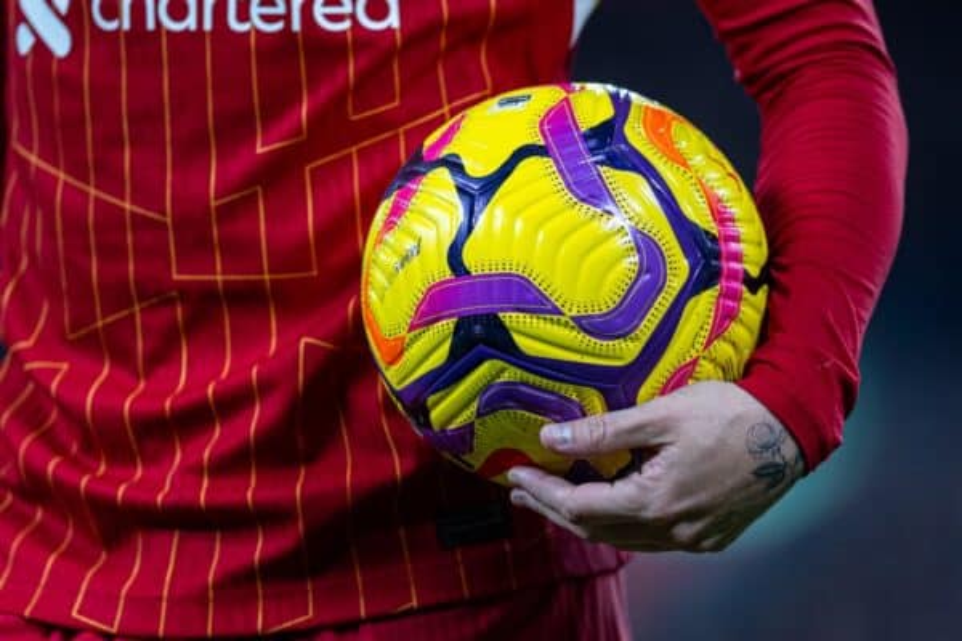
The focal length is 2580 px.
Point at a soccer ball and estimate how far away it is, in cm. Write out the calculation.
Location: (557, 273)
Edges: (383, 372), (736, 173)
Apparent span = sqrt((736 - 383)^2 + (372 - 173)^2) = 405 px
Physical span: about 21.7 cm
Distance = focal length * physical span / apparent span = 2580 * 21.7 / 405 = 138.2 cm
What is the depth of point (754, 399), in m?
1.374
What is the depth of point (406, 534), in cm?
154.0
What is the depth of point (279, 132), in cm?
152.7
